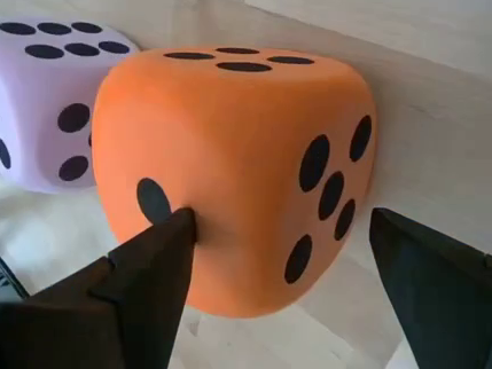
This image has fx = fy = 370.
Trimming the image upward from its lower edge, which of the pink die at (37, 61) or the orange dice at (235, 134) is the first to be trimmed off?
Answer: The orange dice.
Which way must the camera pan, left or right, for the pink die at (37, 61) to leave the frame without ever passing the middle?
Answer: Right.
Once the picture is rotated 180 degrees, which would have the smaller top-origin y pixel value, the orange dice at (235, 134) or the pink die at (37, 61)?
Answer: The orange dice.
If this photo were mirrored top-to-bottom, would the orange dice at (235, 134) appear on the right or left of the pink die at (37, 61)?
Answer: Right.
